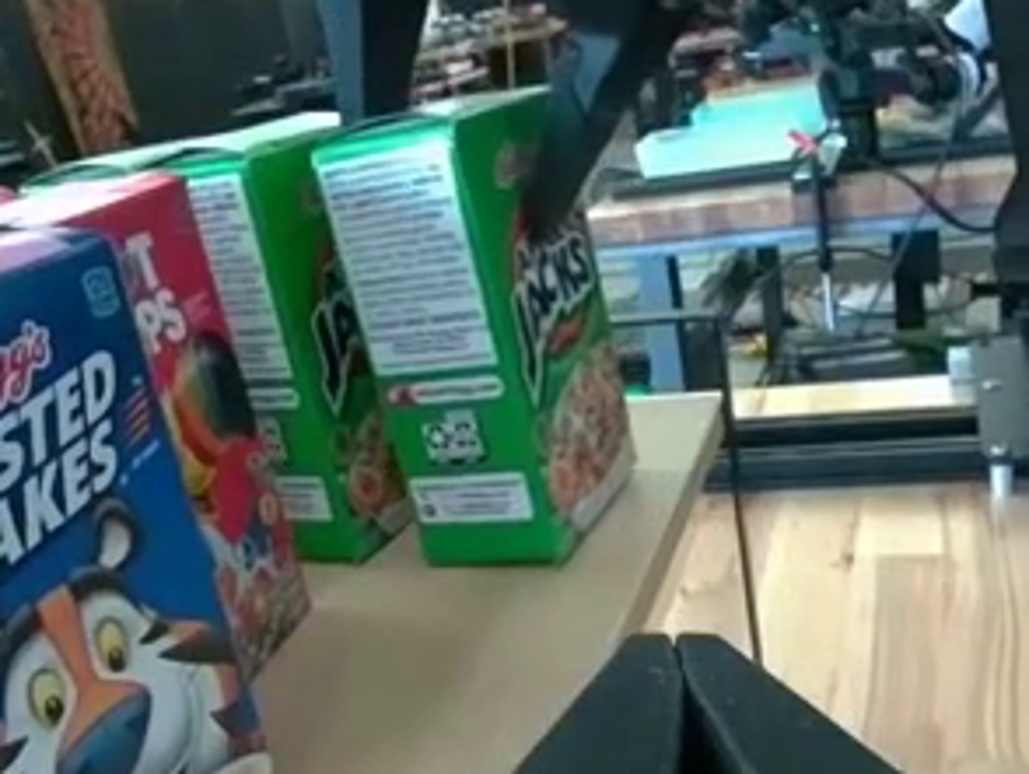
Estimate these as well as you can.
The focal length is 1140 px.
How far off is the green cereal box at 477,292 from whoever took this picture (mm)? roughly 285 millimeters
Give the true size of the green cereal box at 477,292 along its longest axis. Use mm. roughly 122 millimeters
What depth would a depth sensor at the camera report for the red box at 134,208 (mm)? roughly 252 millimeters
